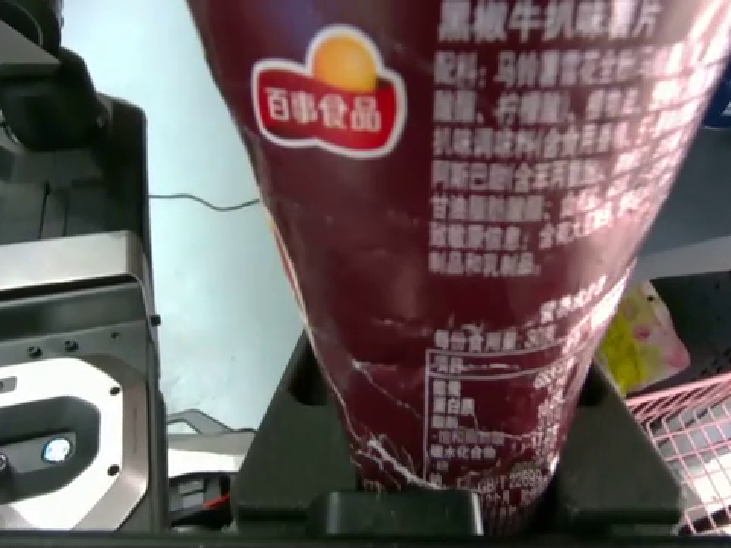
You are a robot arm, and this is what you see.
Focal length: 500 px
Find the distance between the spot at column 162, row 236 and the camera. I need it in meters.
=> Depth: 1.519 meters.
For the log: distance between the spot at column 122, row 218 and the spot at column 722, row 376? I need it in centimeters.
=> My estimate is 57.3 centimeters.
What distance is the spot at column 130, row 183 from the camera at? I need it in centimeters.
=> It's roughly 44.6 centimeters from the lens.
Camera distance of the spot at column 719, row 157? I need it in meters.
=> Estimated at 0.365 meters.
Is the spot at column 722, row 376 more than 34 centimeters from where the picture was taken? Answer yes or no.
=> Yes.
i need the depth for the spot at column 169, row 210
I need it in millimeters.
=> I'd say 1573 millimeters.
